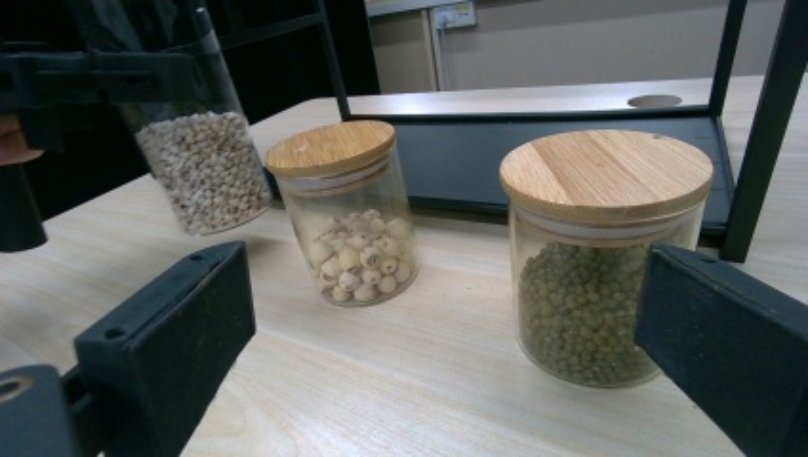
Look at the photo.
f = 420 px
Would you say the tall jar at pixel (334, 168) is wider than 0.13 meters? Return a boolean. false
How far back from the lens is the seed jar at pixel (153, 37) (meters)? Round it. 0.23
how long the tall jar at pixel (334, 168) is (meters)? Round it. 0.10
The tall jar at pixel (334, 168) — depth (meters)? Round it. 0.19
